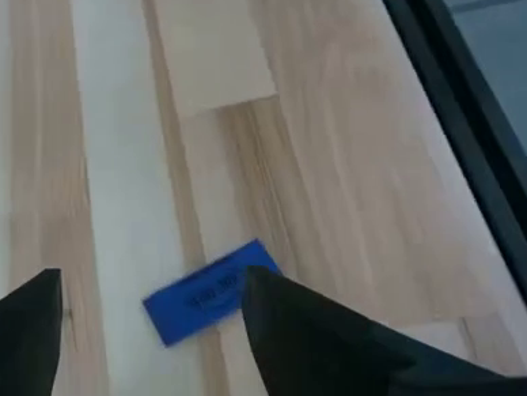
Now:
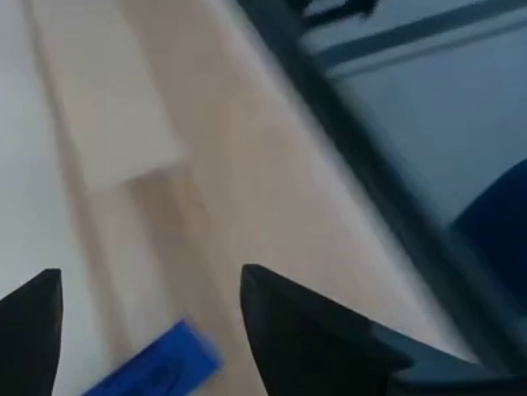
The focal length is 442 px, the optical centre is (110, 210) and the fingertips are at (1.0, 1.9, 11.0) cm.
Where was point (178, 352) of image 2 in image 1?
[248, 266]
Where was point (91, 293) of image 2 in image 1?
[175, 207]
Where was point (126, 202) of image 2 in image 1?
[215, 128]
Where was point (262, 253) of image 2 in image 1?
[340, 186]
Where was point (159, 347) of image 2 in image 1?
[231, 260]
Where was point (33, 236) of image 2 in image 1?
[126, 152]
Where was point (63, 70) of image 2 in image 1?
out of view
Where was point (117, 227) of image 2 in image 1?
[204, 151]
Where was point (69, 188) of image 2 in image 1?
[162, 111]
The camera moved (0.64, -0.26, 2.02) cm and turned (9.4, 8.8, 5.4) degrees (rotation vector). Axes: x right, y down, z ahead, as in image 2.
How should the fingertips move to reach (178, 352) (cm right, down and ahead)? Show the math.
Same point in image 1: (248, 266)
Lens distortion: small
Without the rotation = (248, 266) rotated by (-9.4, -8.8, -5.4) degrees = (187, 328)
Parallax in y = 328 − 352 = -24 px
Pixels from centre = 328 − 210 = 118 px
Depth = (focal length × move down − pixels from centre × move ahead) ÷ parallax = (442 × (-0.26) − 118 × 2.02) ÷ (-24) = (-114.92 − 238.36) ÷ (-24) = -353.28 ÷ (-24) = 14.7 cm
Right of the camera = (x − centre x) × depth ÷ focal length = (178 − 110) × 14.7 ÷ 442 = 2.3 cm
Down from the camera = (y − centre y) × depth ÷ focal length = (352 − 210) × 14.7 ÷ 442 = 4.7 cm
From the fingertips = (right, down, depth) − fingertips = (2.3, 4.7, 14.7) − (1.0, 1.9, 11.0) = (1.3, 2.8, 3.7) cm
Between the fingers? no
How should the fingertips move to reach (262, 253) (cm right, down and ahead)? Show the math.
Same point in image 1: (340, 186)
Lens distortion: small
Without the rotation = (340, 186) rotated by (-9.4, -8.8, -5.4) degrees = (260, 241)
Parallax in y = 241 − 253 = -12 px
Pixels from centre = 241 − 210 = 31 px
Depth = (focal length × move down − pixels from centre × move ahead) ÷ parallax = (442 × (-0.26) − 31 × 2.02) ÷ (-12) = (-114.92 − 62.62) ÷ (-12) = -177.54 ÷ (-12) = 14.8 cm
Right of the camera = (x − centre x) × depth ÷ focal length = (262 − 110) × 14.8 ÷ 442 = 5.1 cm
Down from the camera = (y − centre y) × depth ÷ focal length = (253 − 210) × 14.8 ÷ 442 = 1.4 cm
From the fingertips = (right, down, depth) − fingertips = (5.1, 1.4, 14.8) − (1.0, 1.9, 11.0) = (4.1, -0.5, 3.8) cm
Between the fingers? no
